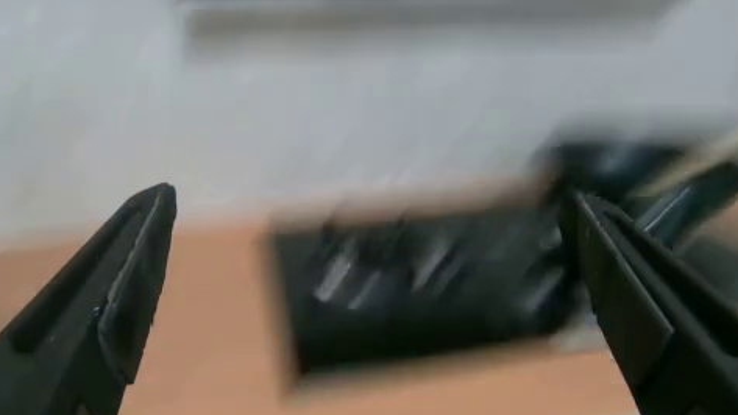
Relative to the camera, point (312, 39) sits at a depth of 83.6 centimeters.
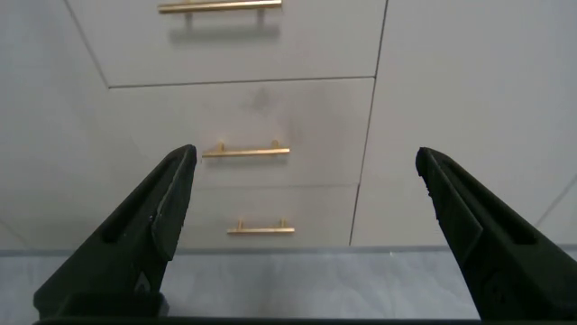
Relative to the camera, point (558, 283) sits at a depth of 6.5 centimeters.
